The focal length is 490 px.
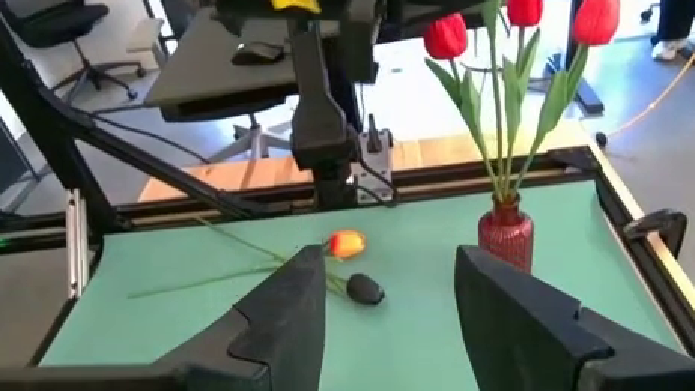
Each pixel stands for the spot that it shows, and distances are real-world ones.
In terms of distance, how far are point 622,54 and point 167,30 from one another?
244.1cm

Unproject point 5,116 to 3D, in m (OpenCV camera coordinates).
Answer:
(-1.860, -0.430, 2.645)

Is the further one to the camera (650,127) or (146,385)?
(650,127)

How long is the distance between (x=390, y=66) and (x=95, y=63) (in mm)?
2172

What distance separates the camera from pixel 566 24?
9.292ft

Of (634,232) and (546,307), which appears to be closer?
(546,307)

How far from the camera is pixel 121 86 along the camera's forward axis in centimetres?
347.4

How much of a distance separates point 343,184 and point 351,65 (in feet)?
1.30

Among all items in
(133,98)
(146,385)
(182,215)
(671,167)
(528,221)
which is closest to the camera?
(146,385)

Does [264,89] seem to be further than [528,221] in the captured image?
Yes

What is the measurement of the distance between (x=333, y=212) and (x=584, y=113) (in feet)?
6.68

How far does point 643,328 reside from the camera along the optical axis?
50.2 cm

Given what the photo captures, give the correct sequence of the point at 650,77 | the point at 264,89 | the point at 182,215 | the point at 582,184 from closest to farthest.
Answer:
the point at 582,184, the point at 182,215, the point at 264,89, the point at 650,77

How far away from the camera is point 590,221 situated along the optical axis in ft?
2.05

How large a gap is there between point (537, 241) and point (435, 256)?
5.14 inches

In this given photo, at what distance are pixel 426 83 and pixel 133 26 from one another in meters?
2.11

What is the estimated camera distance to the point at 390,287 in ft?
1.97

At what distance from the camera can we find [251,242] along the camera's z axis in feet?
2.28

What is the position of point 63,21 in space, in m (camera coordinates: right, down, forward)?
(-1.878, -1.151, 3.202)

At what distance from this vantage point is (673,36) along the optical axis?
2.52 metres

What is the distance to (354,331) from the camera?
1.847 ft

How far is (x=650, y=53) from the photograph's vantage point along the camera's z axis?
8.758ft

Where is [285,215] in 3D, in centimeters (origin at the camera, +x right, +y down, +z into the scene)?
(-9.2, 3.0, 72.8)
